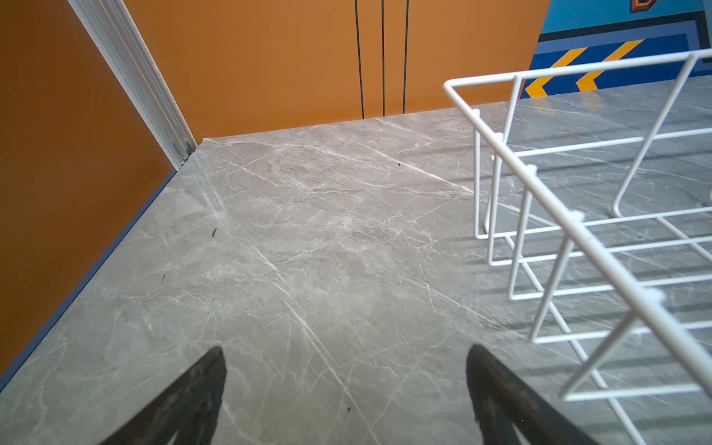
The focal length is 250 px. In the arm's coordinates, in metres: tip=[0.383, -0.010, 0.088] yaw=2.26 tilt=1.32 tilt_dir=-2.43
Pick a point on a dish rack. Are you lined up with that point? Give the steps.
Dish rack: at (641, 294)
Where the gripper would land, going straight down: (358, 418)
Offset right in the picture ≈ 0.074 m
Offset up in the picture ≈ -0.005 m (measured parallel to the ground, though from here the point appears above the landing spot)
Picture right, in the arm's axes = (cos(yaw), sin(yaw)) = (cos(2.26), sin(2.26)) = (-0.636, 0.772)
Picture up, in the arm's axes = (-sin(yaw), cos(yaw)) = (-0.772, -0.636)
Move = offset right × picture right + offset up × picture up = 0.074 × (-0.636, 0.772) + (-0.005) × (-0.772, -0.636) = (-0.043, 0.060) m
Target = tip + move = (0.383, -0.010) + (-0.043, 0.060) = (0.340, 0.050) m
Length of the move = √((-0.043)² + 0.060²) = 0.074 m
Lined up (within 0.02 m)? 0.074 ≥ 0.02, so no
